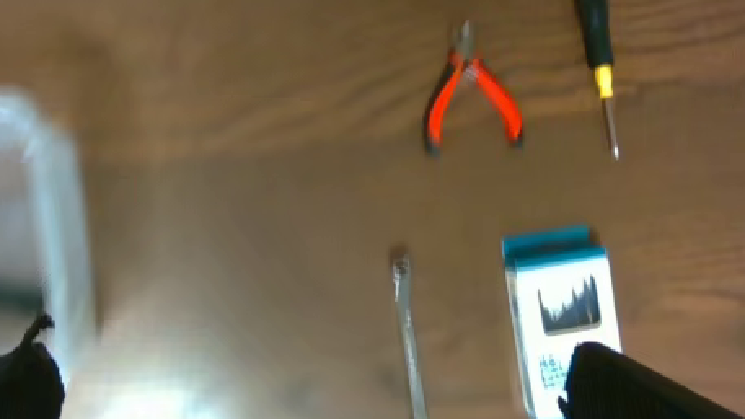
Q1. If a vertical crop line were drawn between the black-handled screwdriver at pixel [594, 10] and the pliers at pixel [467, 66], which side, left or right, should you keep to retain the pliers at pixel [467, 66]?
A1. left

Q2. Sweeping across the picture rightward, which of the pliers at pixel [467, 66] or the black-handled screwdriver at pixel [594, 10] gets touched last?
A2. the black-handled screwdriver

